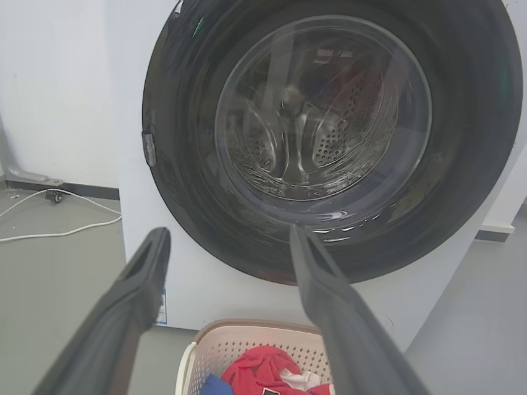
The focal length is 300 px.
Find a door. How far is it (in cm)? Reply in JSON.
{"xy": [197, 204], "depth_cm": 47.8}
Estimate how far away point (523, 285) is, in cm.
96.8
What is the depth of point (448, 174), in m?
0.423
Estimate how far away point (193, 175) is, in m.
0.461
